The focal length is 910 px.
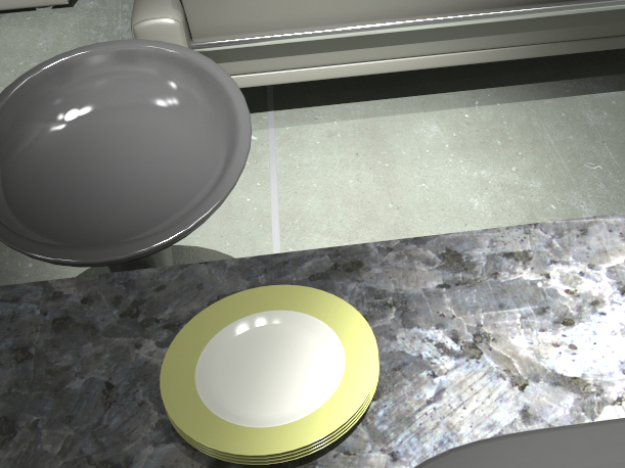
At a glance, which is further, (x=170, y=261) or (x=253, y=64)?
(x=253, y=64)

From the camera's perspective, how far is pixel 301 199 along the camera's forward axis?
8.89 feet

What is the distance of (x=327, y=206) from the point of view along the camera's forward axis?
2672 mm

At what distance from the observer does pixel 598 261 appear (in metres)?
1.02

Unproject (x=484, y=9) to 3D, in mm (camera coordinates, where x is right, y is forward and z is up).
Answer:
(506, 2622, 663)

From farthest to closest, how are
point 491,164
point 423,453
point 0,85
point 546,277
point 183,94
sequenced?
point 0,85 → point 491,164 → point 183,94 → point 546,277 → point 423,453

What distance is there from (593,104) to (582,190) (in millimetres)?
463

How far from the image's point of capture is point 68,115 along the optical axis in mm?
1610

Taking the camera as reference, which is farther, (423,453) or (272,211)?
(272,211)

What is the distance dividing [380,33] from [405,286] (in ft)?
5.72

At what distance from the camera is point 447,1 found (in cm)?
260

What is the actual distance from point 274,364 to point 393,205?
68.9 inches

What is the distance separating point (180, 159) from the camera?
1.54m

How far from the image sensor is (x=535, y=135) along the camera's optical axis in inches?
112

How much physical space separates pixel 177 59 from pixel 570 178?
4.84ft

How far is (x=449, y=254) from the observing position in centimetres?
105

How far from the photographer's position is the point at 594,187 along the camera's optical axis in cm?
262

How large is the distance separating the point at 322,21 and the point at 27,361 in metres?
1.83

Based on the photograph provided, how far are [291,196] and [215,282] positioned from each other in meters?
1.68

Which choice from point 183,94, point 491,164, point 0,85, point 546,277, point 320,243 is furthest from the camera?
point 0,85

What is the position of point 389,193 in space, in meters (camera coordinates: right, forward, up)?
(0.23, 2.69, 0.12)

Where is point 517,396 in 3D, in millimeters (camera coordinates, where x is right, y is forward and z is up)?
(202, 888, -161)

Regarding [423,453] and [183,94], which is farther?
[183,94]
